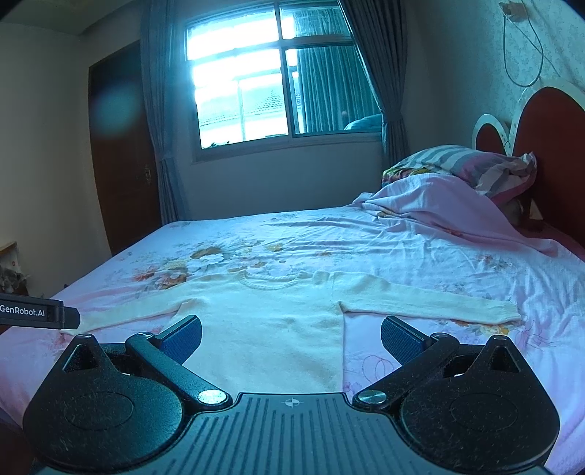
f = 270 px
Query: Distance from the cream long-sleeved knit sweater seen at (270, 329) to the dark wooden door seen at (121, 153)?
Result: The distance is about 267.2 cm.
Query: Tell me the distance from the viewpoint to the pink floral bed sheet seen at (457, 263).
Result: Its depth is about 66.7 cm.
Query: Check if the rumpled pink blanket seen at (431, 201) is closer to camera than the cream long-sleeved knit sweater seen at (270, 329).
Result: No
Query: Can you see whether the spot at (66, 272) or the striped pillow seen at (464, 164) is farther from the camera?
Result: The spot at (66, 272) is further away.
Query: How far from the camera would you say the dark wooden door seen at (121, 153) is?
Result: Somewhere near 223.6 cm.
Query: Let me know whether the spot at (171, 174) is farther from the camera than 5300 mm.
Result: No
